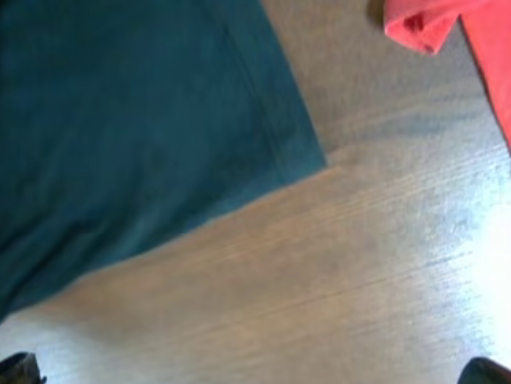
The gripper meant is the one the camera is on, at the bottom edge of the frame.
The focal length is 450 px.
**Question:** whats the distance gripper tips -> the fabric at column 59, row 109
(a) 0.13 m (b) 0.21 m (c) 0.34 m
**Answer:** (b) 0.21 m

